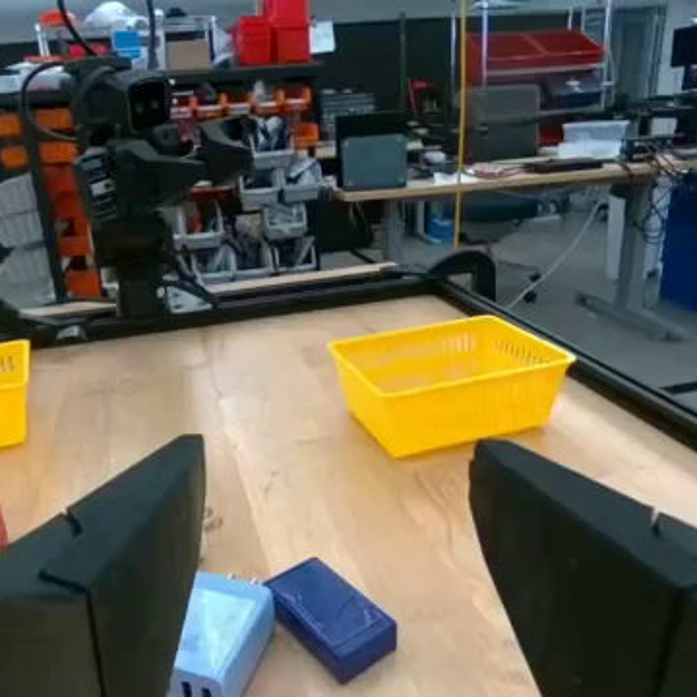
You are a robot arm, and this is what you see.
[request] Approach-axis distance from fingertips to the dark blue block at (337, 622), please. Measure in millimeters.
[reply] Roughly 127mm.
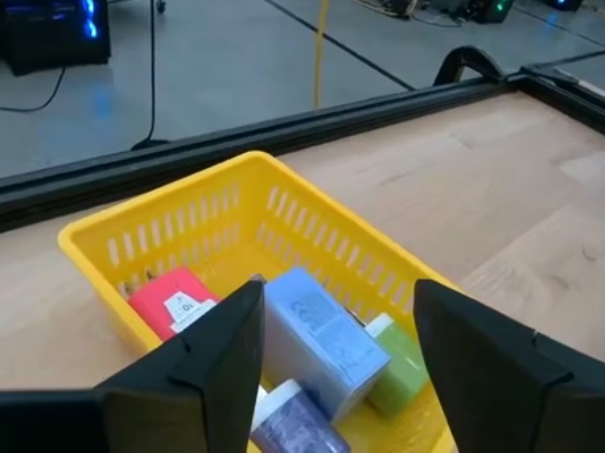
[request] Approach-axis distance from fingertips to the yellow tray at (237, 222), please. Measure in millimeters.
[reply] Roughly 129mm.
